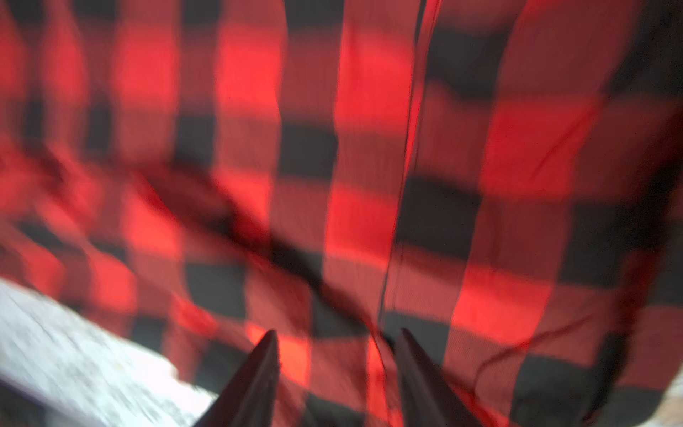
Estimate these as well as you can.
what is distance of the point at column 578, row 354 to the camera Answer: 13.1 centimetres
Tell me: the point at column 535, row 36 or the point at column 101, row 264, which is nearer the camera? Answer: the point at column 535, row 36
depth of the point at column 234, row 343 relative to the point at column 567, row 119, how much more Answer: 7.7 centimetres
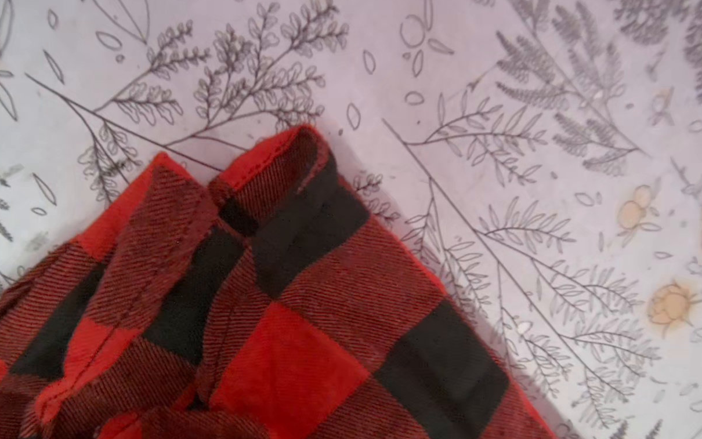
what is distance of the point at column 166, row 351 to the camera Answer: 10.3 centimetres
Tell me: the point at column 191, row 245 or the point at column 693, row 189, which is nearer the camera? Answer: the point at column 191, row 245
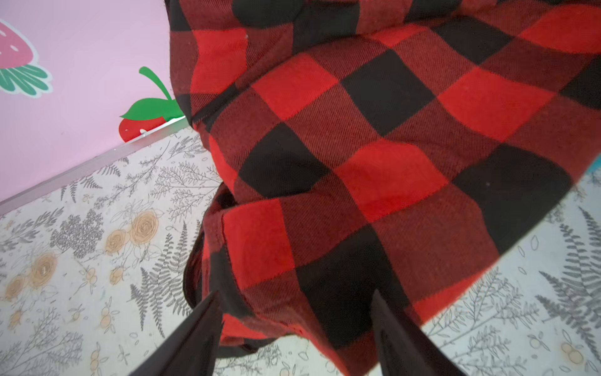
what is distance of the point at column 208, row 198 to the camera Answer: 26.1 centimetres
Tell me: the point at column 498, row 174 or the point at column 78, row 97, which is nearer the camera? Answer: the point at column 498, row 174
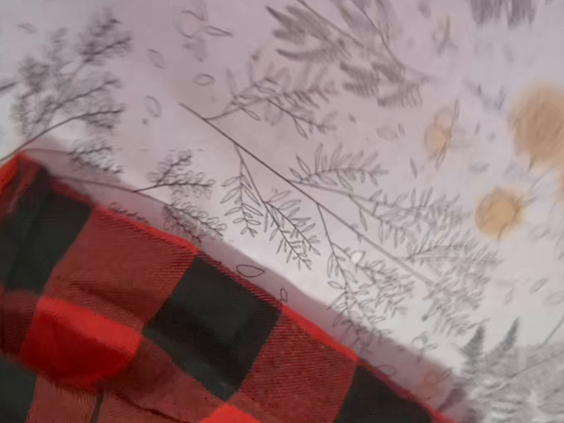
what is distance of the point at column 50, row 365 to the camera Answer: 14.3 centimetres
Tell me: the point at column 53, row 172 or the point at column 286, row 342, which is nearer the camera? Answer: the point at column 53, row 172
